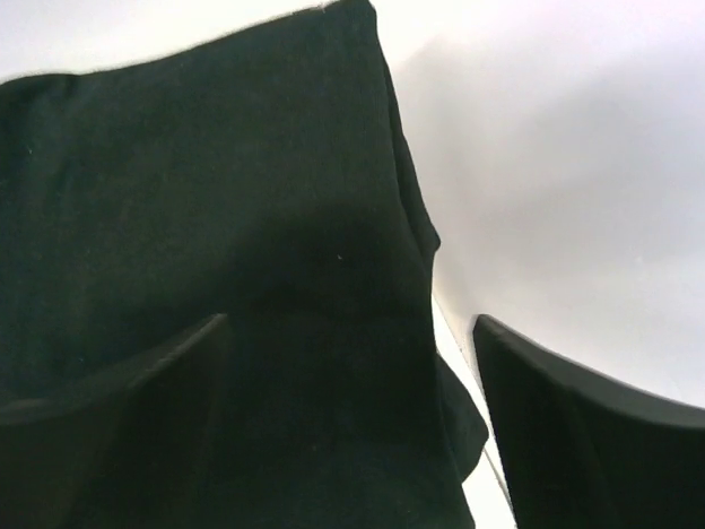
Query: How far is the spot at [462, 287] from me, looking through this camera?
Result: 31.2 cm
Query: How far is the spot at [618, 477] from me, looking through this camera?
Result: 6.7 cm
Query: How far is the spot at [373, 427] from me, looking through this camera?
Result: 17.6 cm
